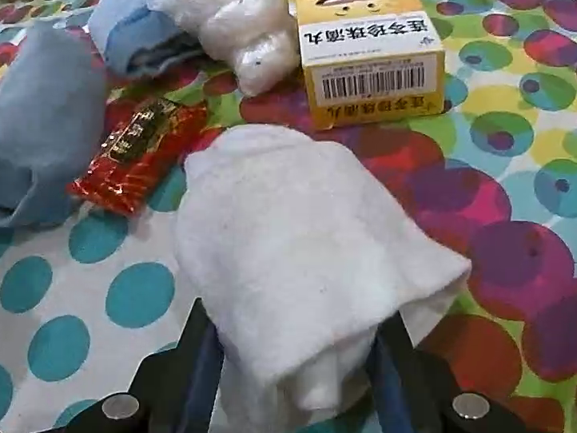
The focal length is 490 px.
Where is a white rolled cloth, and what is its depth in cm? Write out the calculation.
Location: (304, 236)
Edges: (185, 190), (367, 359)
Size in pixels = sqrt((367 - 185)**2 + (359 - 190)**2) = 248 px
Actual size ~ 5.7 cm
Distance from the camera = focal length * actual size / size in pixels = 490 * 5.7 / 248 = 11.3 cm
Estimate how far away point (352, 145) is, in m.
0.179
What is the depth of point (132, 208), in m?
0.167
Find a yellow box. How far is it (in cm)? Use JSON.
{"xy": [368, 37], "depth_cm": 17.0}
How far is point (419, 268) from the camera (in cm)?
11.1
